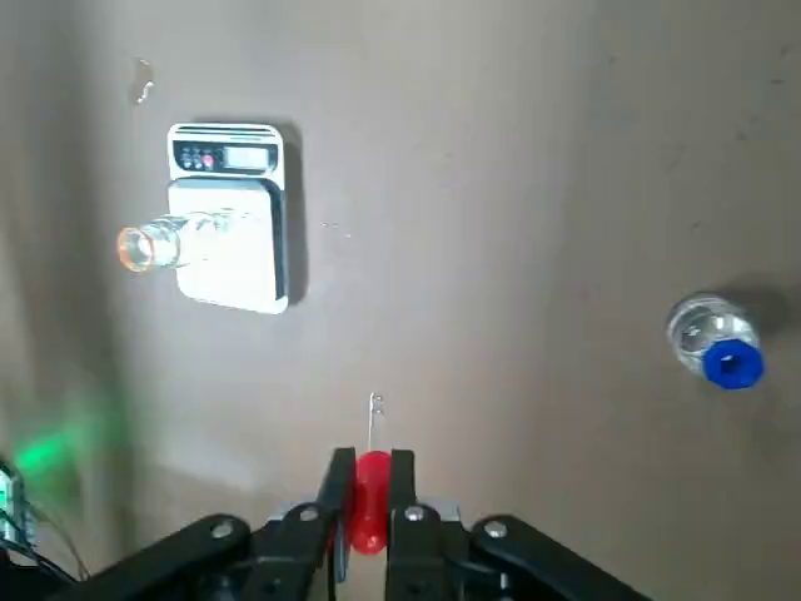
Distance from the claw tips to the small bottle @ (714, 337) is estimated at 31.4 cm.
